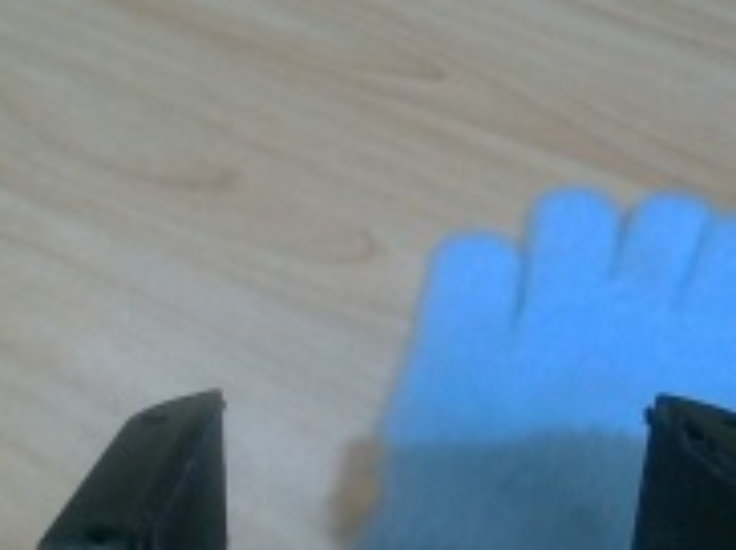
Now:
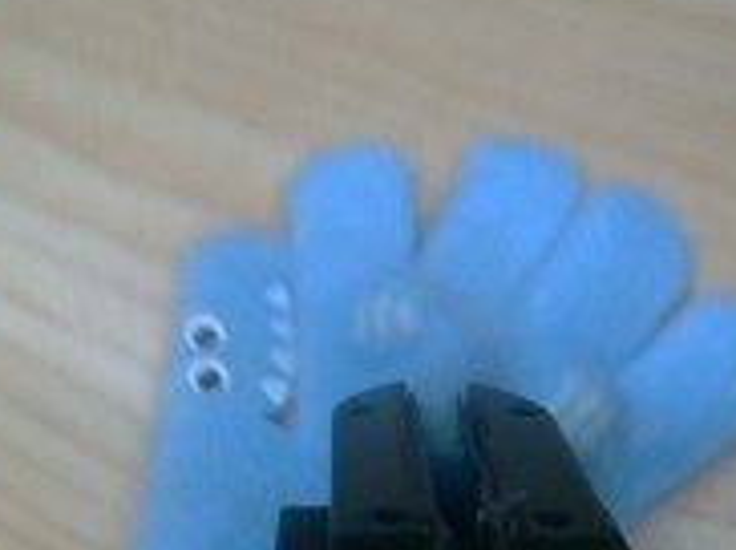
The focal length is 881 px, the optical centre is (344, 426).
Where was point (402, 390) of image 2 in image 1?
moved
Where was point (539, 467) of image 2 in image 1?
on the gripper
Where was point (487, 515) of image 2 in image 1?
on the gripper
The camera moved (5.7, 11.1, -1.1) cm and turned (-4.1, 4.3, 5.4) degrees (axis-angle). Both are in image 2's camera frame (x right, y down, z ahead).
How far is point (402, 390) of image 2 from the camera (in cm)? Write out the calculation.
Same point in image 1: it moved, so can't triangulate
Estimated depth ≈ 10.2 cm
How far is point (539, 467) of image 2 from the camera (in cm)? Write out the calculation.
Same point in image 1: it moves with the camera, so can't triangulate
Estimated depth ≈ 8.5 cm
